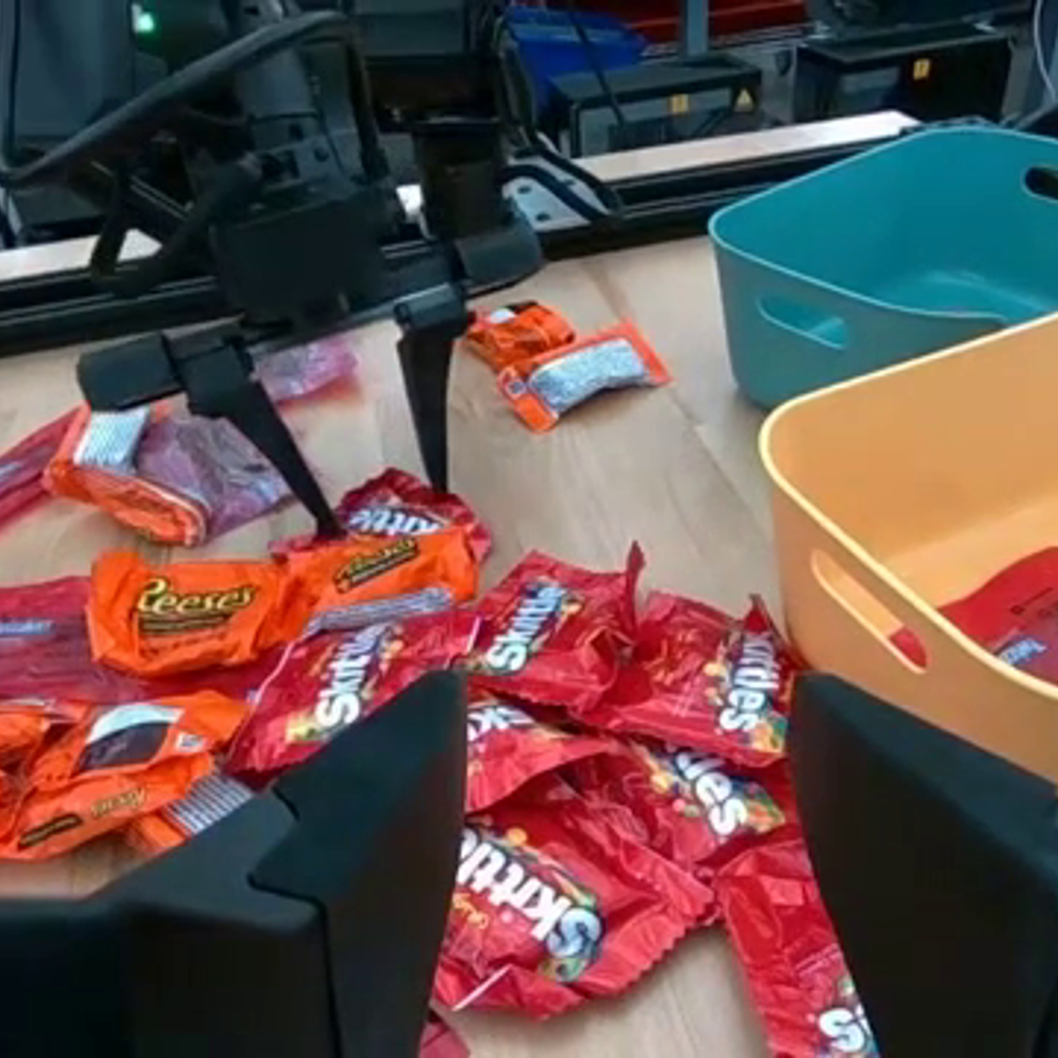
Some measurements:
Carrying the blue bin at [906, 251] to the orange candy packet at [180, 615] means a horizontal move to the left in the frame.
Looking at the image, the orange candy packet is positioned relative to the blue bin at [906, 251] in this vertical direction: down.
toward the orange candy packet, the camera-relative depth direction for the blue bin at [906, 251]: closer
